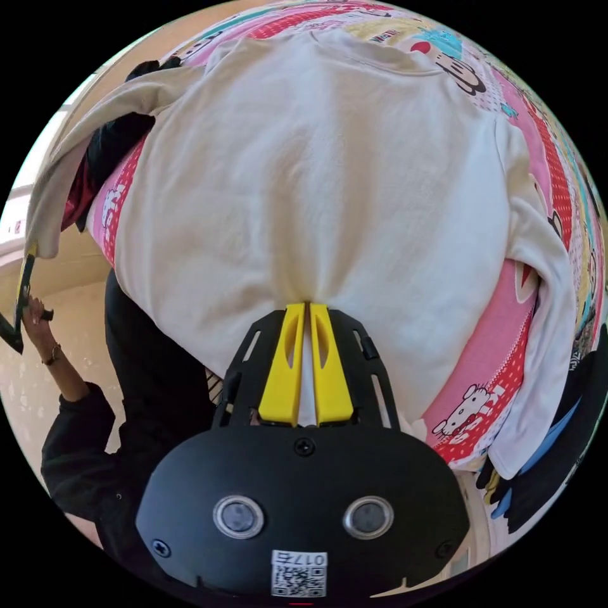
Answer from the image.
- the spot at (244,248)–the spot at (311,182) distance (mm): 80
- the spot at (240,206)–the spot at (434,287) distance (mm): 185
- the spot at (273,262)–the spot at (302,163) distance (mm): 88
- the spot at (180,284) or the spot at (240,206) in front: spot at (240,206)
